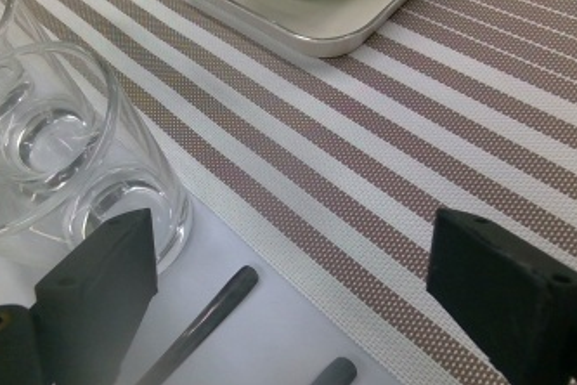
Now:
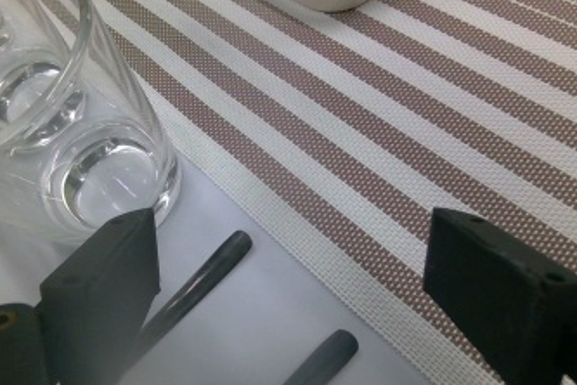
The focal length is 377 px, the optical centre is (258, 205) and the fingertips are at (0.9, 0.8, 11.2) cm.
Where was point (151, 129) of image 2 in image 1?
[161, 170]
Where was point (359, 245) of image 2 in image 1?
[356, 277]
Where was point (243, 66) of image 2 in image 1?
[244, 109]
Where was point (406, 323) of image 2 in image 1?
[400, 350]
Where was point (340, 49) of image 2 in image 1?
[334, 92]
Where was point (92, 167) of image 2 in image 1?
[111, 207]
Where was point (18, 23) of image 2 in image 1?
[37, 73]
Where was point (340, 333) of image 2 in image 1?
[340, 360]
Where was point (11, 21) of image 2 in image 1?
[30, 71]
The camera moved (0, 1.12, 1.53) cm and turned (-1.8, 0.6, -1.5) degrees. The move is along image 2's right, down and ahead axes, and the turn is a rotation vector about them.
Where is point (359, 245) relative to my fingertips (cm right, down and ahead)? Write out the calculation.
Match in image 1: (356, 277)
Lens distortion: small
With the camera's turn undone = (356, 277) rotated by (1.8, -0.6, 1.5) degrees = (350, 267)
Shift in y = 267 - 245 = 22 px
Pixels from centre = 267 - 205 = 62 px
Depth = (focal length * move down - pixels from centre * move ahead) / shift = (377 * 1.12 - 62 * 1.53) / 22 = (422.24 - 94.86) / 22 = 327.38 / 22 = 14.9 cm
Right of the camera = (x - centre x) * depth / focal length = (359 - 258) * 14.9 / 377 = 4.0 cm
Down from the camera = (y - centre y) * depth / focal length = (245 - 205) * 14.9 / 377 = 1.6 cm
From the fingertips = (right, down, depth) - fingertips = (4.0, 1.6, 14.9) - (0.9, 0.8, 11.2) = (3.1, 0.8, 3.7) cm
Between the fingers? no
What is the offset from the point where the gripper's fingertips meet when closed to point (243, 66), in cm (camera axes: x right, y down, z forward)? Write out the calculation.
Match in image 1: (244, 109)
Lens distortion: small
With the camera's turn undone = (244, 109) rotated by (1.8, -0.6, 1.5) degrees = (243, 96)
Shift in y = 96 - 66 = 30 px
Pixels from centre = 96 - 205 = -109 px
Depth = (focal length * move down - pixels from centre * move ahead) / shift = (377 * 1.12 - (-109) * 1.53) / 30 = (422.24 - (-166.77)) / 30 = 589.01 / 30 = 19.6 cm
Right of the camera = (x - centre x) * depth / focal length = (243 - 258) * 19.6 / 377 = -0.8 cm
Down from the camera = (y - centre y) * depth / focal length = (66 - 205) * 19.6 / 377 = -7.2 cm
From the fingertips = (right, down, depth) - fingertips = (-0.8, -7.2, 19.6) - (0.9, 0.8, 11.2) = (-1.7, -8.0, 8.4) cm
Between the fingers? no
